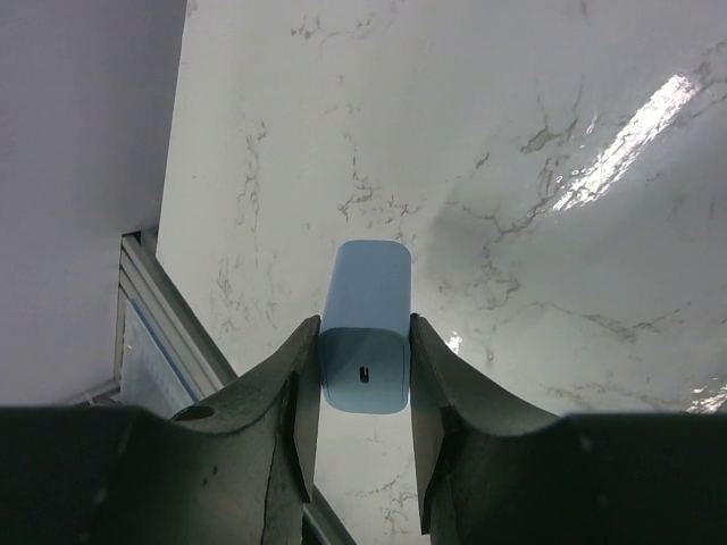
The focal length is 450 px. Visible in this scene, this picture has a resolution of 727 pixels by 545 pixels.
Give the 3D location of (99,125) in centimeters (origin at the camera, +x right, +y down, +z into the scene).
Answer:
(-20.2, -11.1, 32.9)

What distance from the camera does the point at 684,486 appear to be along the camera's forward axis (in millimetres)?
30

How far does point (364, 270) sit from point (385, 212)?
0.197ft

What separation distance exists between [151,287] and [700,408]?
0.42 m

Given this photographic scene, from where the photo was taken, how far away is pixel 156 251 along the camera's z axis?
0.39 metres

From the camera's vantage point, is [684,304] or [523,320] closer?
[684,304]

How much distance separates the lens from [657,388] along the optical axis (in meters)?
0.14

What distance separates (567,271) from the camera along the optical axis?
0.500 ft

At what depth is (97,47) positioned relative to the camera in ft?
0.94

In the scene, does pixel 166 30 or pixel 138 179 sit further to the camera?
pixel 138 179

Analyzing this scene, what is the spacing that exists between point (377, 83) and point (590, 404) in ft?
0.49

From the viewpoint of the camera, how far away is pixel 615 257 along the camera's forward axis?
14.1 centimetres

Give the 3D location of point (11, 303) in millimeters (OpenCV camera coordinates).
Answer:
(-329, 27, 404)

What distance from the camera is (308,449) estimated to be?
4.75 inches

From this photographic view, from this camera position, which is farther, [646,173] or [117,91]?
[117,91]

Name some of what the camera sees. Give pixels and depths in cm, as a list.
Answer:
- pale blue block (366,307): 13.2 cm

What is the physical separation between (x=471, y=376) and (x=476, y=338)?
0.311 feet

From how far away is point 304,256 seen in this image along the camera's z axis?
0.816 feet
